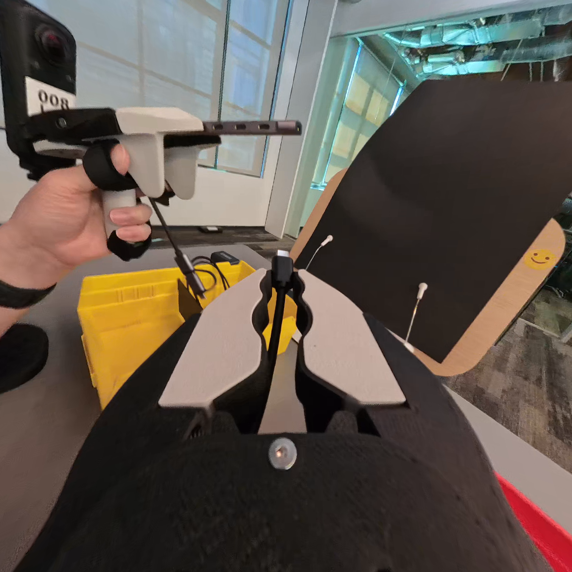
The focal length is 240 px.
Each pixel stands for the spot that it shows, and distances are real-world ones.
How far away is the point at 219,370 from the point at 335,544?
4.7 cm

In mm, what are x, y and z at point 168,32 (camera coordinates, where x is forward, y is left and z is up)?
(2150, 1053, 2275)

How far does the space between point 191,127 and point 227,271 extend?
0.36m

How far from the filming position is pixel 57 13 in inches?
68.12

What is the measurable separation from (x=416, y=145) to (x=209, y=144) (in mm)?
361

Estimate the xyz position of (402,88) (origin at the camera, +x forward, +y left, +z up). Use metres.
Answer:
(4.553, -2.213, 3.750)

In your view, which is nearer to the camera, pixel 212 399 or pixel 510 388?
pixel 212 399

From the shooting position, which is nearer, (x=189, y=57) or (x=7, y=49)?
(x=7, y=49)

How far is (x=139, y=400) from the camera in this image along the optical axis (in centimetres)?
6.4

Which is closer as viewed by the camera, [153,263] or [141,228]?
[141,228]

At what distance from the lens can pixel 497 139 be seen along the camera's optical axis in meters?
0.34

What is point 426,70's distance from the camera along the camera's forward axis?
3516mm

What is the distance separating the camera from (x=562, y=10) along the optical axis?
207.6cm

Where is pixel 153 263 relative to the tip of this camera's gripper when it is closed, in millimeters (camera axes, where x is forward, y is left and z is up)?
(496, 352, 54)

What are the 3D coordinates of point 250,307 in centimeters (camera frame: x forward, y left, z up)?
(9.8, 1.4, -0.9)

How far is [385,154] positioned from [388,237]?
6.24 inches

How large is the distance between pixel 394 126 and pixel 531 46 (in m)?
4.25

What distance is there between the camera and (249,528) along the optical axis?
4.1 centimetres

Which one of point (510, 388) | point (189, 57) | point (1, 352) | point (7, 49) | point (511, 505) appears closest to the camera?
point (7, 49)

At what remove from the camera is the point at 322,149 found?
157.92 inches

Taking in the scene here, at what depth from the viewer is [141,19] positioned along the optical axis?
2.01 m

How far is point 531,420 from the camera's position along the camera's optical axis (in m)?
1.50

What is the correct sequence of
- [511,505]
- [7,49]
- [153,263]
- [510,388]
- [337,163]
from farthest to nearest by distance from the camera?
[337,163] → [510,388] → [153,263] → [511,505] → [7,49]

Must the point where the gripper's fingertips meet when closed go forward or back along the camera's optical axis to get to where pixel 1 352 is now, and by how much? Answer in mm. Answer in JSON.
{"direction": "forward", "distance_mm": 170}

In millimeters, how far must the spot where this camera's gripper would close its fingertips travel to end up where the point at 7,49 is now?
271

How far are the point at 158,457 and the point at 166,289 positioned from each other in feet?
1.46

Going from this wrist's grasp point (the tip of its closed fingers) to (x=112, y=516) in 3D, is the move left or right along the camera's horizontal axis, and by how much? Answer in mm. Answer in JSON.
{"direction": "left", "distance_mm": 29}
